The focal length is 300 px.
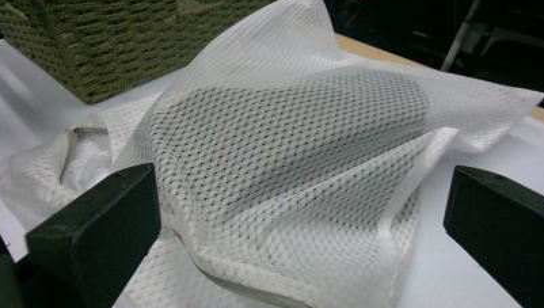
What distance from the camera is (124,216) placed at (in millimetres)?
70

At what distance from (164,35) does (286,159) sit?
0.289 m

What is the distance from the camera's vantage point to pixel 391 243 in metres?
0.227

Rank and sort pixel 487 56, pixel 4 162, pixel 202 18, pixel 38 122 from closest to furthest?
pixel 4 162 < pixel 38 122 < pixel 202 18 < pixel 487 56

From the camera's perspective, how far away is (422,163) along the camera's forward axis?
0.223 metres

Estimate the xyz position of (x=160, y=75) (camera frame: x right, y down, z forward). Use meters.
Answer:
(-0.155, -0.109, 0.412)

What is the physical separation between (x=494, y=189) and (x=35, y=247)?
10.2cm

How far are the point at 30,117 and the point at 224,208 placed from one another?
29.3 cm

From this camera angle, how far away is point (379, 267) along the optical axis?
213 millimetres

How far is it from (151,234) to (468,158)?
0.341 metres

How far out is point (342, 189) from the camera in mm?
216

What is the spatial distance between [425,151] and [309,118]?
3.70 inches

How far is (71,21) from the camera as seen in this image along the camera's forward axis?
0.304 metres

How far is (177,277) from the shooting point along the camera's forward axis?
210mm

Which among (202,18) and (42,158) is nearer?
(42,158)

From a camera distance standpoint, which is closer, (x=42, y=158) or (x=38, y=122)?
(x=42, y=158)

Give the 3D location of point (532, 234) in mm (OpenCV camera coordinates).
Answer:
(58, 18, 64)

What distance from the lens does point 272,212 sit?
8.11 inches

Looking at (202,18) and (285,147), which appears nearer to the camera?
(285,147)

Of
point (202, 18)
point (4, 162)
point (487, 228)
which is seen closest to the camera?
point (487, 228)

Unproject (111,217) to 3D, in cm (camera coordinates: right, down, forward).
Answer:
(-3.5, 1.4, 6.5)

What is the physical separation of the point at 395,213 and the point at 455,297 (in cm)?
7.1

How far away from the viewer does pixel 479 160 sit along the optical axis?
12.33 inches
